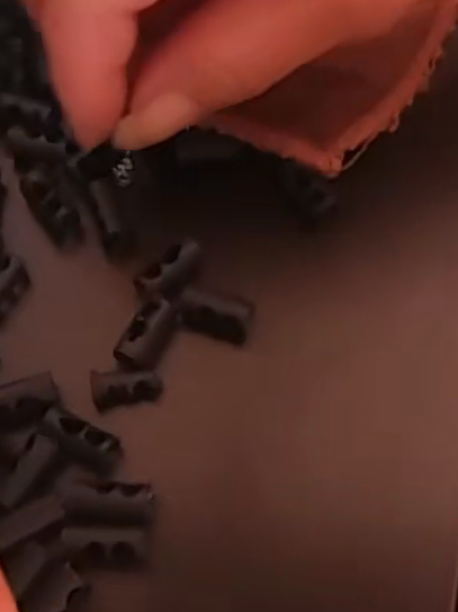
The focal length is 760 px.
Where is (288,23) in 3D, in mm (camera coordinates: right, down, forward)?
(12, -59, 167)

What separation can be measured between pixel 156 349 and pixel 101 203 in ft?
0.144

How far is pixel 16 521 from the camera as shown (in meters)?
0.168

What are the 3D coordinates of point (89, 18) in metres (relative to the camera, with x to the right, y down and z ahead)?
(-0.029, -0.058, 0.161)

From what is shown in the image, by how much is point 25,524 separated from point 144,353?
50 mm

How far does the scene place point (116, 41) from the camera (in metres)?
0.167

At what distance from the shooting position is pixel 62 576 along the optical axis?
0.534ft

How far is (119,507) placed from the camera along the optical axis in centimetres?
16.9

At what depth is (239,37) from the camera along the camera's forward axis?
17.1cm

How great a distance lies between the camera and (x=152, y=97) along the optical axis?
7.24 inches

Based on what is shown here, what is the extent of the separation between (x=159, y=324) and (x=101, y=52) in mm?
63

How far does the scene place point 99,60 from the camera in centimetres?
17.0

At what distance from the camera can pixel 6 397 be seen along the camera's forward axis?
18.1 centimetres

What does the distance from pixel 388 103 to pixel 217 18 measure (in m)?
0.069

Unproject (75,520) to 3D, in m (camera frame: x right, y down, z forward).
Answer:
(-0.035, 0.049, 0.169)

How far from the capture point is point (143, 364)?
0.618 feet
